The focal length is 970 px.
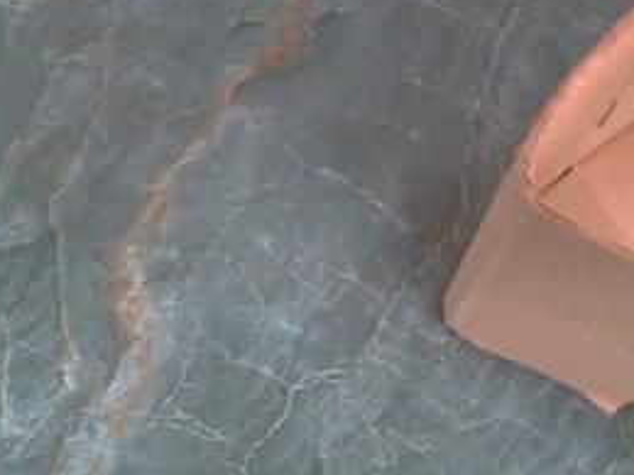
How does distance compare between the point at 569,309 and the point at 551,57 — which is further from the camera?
the point at 551,57

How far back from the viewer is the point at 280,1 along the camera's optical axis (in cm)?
20.8

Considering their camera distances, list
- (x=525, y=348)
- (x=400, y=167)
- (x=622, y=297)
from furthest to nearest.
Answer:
(x=400, y=167) > (x=525, y=348) > (x=622, y=297)

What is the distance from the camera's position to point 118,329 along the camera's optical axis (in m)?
0.195

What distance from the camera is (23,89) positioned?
20.0 cm

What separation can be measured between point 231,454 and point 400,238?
0.055 meters

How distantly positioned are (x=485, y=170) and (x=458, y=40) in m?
0.030

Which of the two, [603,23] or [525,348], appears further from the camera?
[603,23]

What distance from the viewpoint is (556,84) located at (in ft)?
0.689

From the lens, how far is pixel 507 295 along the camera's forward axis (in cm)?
16.0

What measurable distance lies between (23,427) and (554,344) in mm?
101

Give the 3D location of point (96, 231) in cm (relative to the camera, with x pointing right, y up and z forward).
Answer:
(-4.3, 0.1, 19.8)

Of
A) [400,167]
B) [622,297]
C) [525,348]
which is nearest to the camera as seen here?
[622,297]

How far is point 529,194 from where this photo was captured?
11.9cm

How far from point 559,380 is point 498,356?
0.014m

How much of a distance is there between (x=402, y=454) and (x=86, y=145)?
89 mm

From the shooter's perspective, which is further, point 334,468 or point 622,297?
point 334,468

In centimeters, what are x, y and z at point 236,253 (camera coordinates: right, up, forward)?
(-1.6, -0.3, 19.9)

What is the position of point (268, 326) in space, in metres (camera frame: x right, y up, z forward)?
(-0.009, -0.018, 0.198)

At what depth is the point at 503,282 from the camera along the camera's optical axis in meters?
0.154

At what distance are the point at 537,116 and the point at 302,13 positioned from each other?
0.056 metres

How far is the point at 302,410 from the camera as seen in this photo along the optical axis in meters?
0.196

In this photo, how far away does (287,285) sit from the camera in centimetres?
19.9
